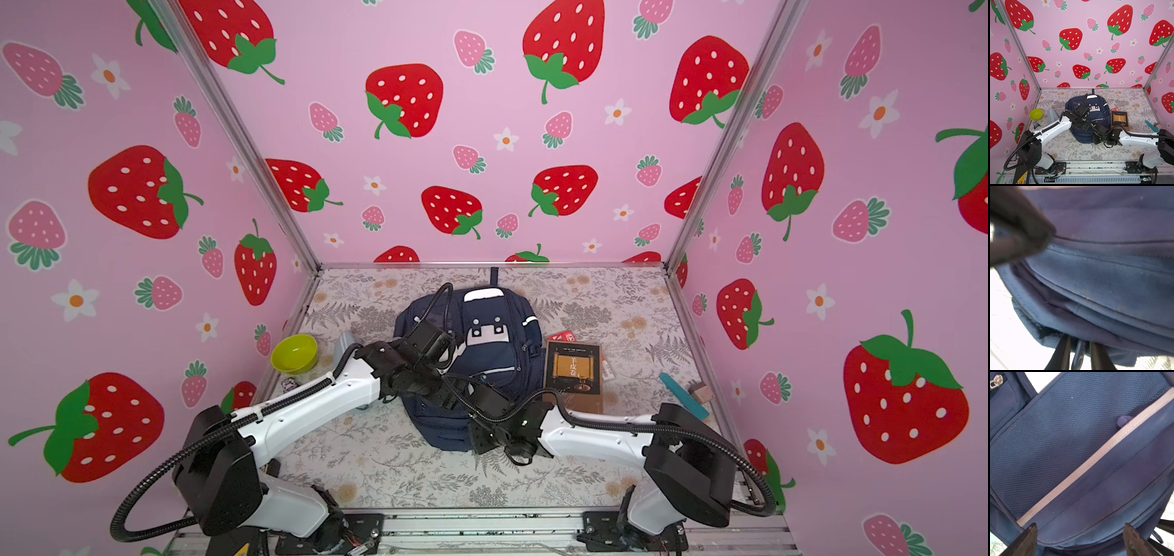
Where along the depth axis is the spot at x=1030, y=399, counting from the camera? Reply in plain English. I'd say 13.1 cm.
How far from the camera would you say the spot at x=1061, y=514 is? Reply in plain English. 12.6 cm.
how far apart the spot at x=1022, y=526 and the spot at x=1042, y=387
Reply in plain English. I'd say 15.9 cm.
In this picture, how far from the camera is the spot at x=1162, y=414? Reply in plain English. Somewhere near 10.5 cm.
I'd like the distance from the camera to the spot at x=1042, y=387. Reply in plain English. Estimated at 12.8 cm.
